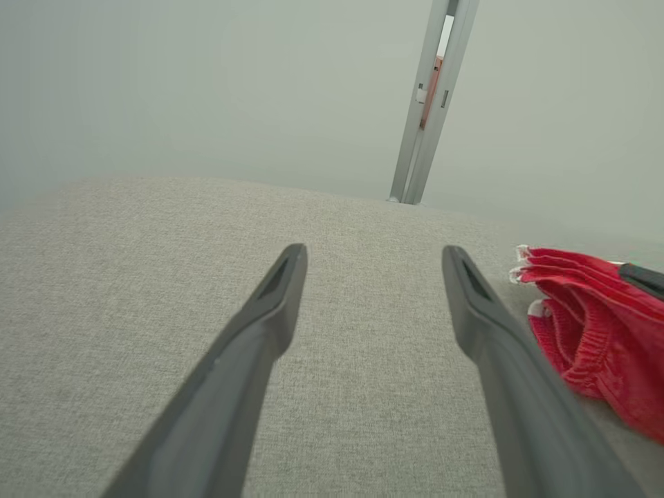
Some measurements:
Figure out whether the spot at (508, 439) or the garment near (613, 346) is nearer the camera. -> the spot at (508, 439)
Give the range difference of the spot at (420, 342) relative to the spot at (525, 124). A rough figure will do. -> -18 in
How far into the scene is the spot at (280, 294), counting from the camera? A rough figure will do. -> 3 in
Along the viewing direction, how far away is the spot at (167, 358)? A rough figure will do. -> 9 in
